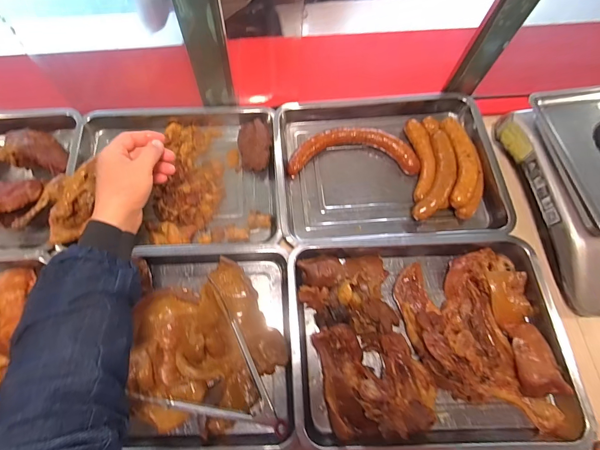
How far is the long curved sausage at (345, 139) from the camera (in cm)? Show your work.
Endpoints: (287, 162), (418, 159)
Actual span ≈ 24.5 cm
Span in pixels = √((418 - 287)² + (162 - 159)²) = 131 px
Focal length ≈ 340 px
Distance = focal length · actual span / span in pixels = 340 · 24.5 / 131 = 63.6 cm
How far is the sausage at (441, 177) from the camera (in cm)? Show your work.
Endpoints: (437, 120), (415, 220)
Actual span ≈ 17.8 cm
Span in pixels = √((437 - 415)² + (220 - 120)²) = 102 px
Distance = focal length · actual span / span in pixels = 340 · 17.8 / 102 = 59.3 cm
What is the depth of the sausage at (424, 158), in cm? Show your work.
Endpoints: (412, 118), (423, 198)
Actual span ≈ 14.6 cm
Span in pixels = √((423 - 412)² + (198 - 118)²) = 81 px
Distance = focal length · actual span / span in pixels = 340 · 14.6 / 81 = 61.3 cm
